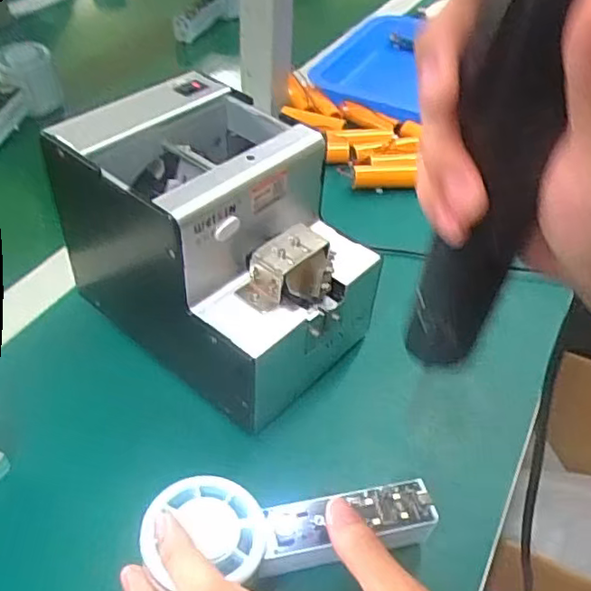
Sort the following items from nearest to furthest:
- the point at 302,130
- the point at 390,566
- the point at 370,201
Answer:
the point at 390,566, the point at 302,130, the point at 370,201

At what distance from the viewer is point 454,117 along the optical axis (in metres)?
0.196

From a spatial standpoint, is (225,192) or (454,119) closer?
(454,119)

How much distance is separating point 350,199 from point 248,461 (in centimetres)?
30.8

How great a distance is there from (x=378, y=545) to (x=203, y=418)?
0.144 metres

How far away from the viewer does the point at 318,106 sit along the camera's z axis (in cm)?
68.0

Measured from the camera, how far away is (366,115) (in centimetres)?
66.9

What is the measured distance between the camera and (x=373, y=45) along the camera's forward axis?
802mm

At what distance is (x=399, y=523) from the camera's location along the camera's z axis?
324 mm

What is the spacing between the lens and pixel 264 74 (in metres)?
0.665

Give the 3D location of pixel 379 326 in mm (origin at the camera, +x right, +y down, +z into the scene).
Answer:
(66, 24, 484)

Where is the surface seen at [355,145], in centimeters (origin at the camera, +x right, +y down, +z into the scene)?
(6.1, -15.3, 63.0)

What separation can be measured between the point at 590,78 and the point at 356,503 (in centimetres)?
24.0

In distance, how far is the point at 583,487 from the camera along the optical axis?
40.39 inches

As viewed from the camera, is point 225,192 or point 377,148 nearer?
point 225,192

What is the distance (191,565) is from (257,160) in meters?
0.222

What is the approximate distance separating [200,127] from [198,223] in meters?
0.116

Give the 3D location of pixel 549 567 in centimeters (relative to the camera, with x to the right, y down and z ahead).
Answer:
(30.7, 32.8, 74.8)

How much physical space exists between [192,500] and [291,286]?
13.4cm

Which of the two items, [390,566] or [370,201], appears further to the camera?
[370,201]

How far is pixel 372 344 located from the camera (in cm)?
46.6

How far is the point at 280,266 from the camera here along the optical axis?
36.6 centimetres

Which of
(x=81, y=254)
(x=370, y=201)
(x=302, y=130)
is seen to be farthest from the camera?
(x=370, y=201)
